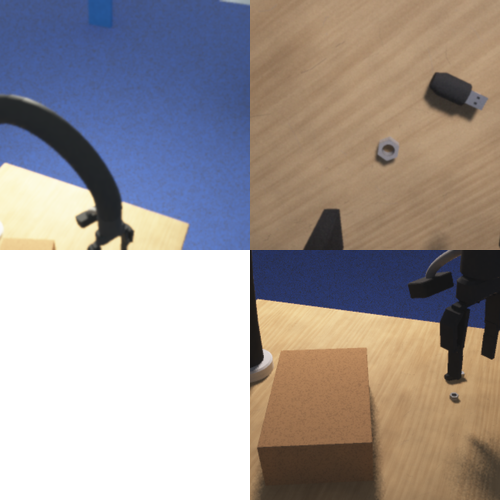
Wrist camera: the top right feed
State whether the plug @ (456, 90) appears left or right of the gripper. From what I can see, right.
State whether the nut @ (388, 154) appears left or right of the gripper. From what I can see, left.
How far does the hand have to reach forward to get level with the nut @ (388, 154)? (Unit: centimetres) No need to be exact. About 6 centimetres.
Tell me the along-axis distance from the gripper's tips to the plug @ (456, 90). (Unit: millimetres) 51 millimetres or so.
